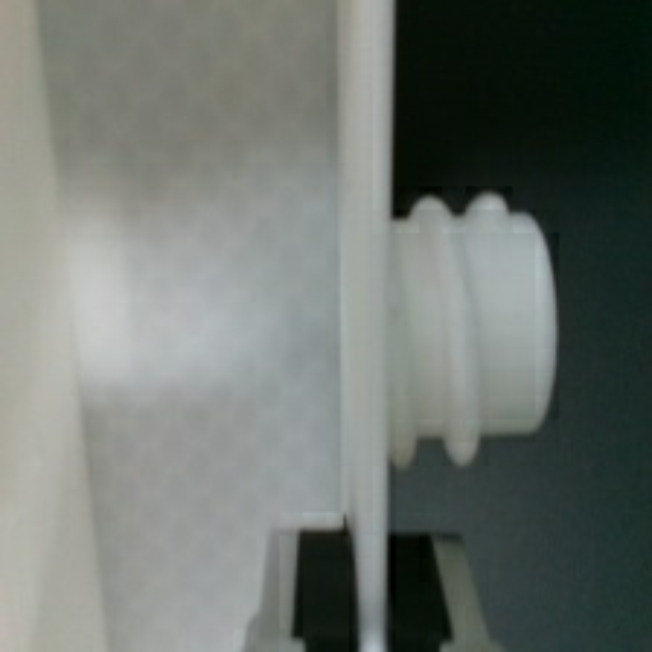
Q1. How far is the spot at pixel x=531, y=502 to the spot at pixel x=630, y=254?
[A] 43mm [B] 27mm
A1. [A]

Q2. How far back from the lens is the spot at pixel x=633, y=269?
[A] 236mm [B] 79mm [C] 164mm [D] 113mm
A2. [D]

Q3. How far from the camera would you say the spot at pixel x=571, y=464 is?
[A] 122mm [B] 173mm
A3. [A]

